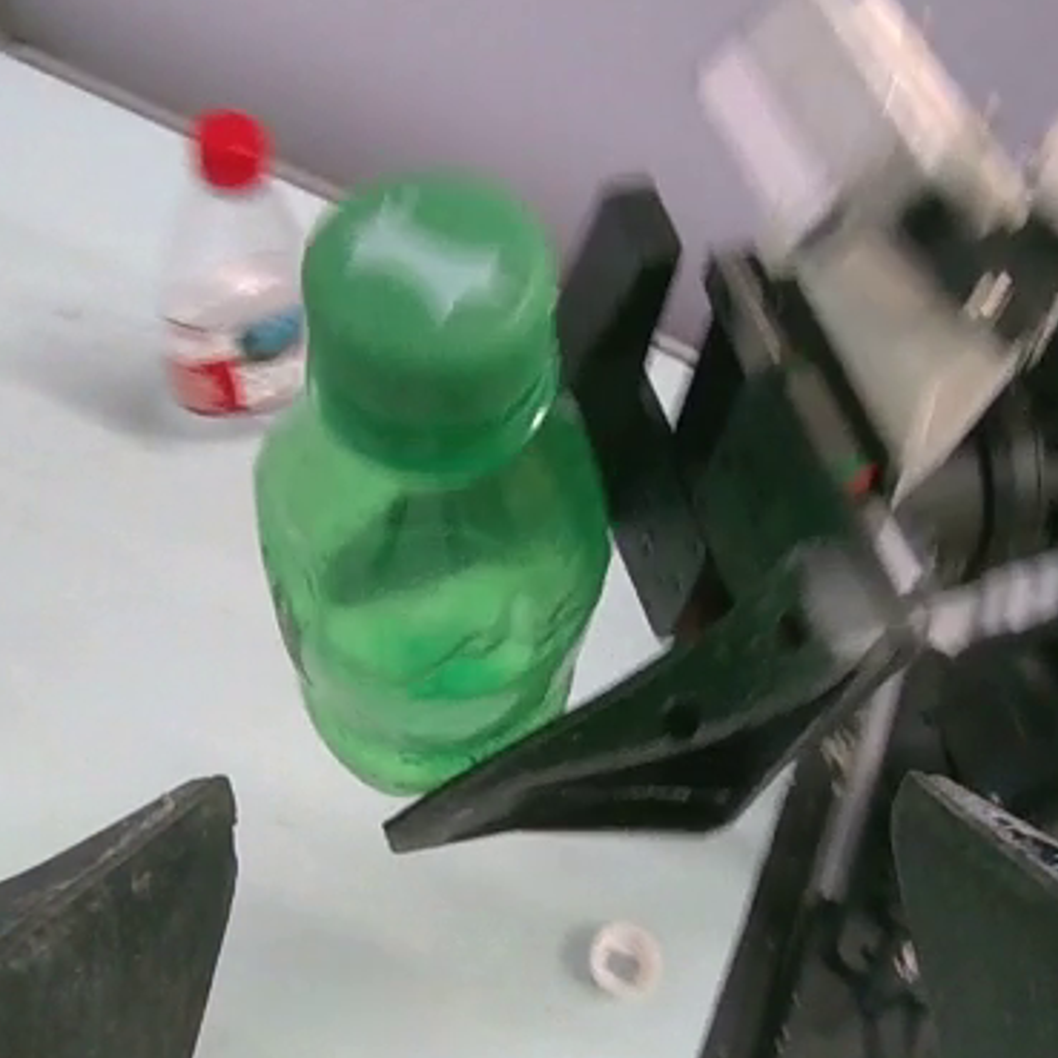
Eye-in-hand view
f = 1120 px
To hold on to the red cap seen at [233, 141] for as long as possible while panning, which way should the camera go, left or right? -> left
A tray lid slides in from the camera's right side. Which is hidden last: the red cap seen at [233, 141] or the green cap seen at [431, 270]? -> the red cap
